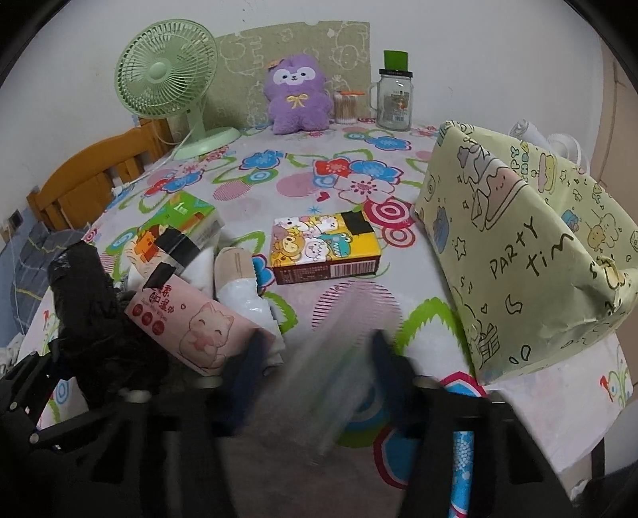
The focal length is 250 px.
Q1. Guess how far pixel x=367, y=436 is from the lens.
[1] 4.0 inches [2] 8.8 inches
A1. 1

Q2. Less than 3 inches between the lens and pixel x=271, y=425?
[1] No [2] Yes
A2. 1

Q3. distance from camera to pixel x=221, y=226?
[1] 13.9 inches [2] 3.5 inches [3] 1.7 inches [4] 7.0 inches
A3. 4

Q4. What's the depth to pixel x=146, y=441?
[1] 3.3 inches [2] 1.8 inches
A4. 2

